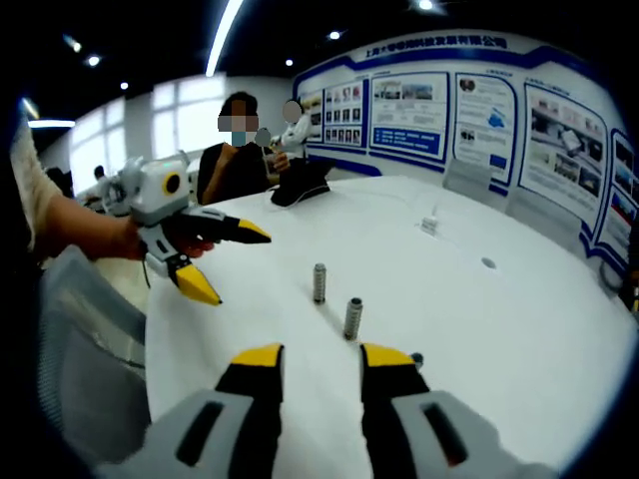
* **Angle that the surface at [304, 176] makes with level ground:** 61 deg
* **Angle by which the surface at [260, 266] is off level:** 0 deg
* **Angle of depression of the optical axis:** 28 deg
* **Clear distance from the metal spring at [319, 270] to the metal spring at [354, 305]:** 6 centimeters
